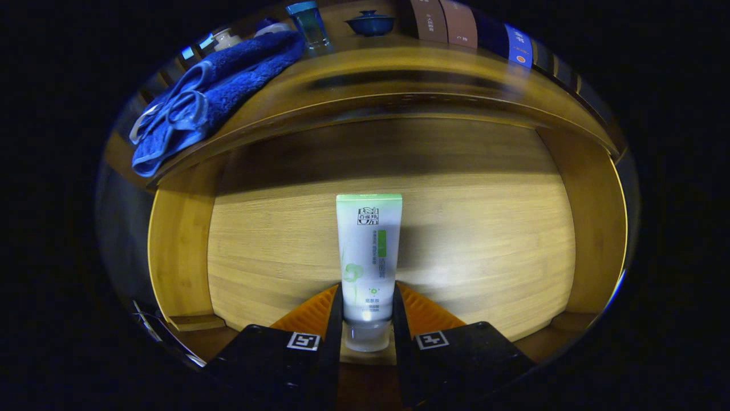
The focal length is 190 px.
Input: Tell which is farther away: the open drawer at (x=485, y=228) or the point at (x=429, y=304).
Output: open drawer at (x=485, y=228)
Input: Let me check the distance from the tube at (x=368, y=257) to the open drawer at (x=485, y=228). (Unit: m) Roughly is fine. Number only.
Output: 0.12
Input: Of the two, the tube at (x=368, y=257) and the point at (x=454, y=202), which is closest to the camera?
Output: tube at (x=368, y=257)
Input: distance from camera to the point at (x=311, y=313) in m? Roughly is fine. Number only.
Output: 0.09
